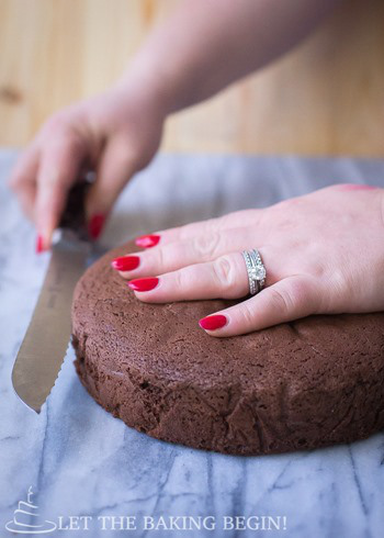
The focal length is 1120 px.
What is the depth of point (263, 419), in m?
0.736
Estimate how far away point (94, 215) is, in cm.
97.9
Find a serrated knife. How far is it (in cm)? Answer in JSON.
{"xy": [54, 309], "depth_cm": 84.5}
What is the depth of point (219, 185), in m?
1.094
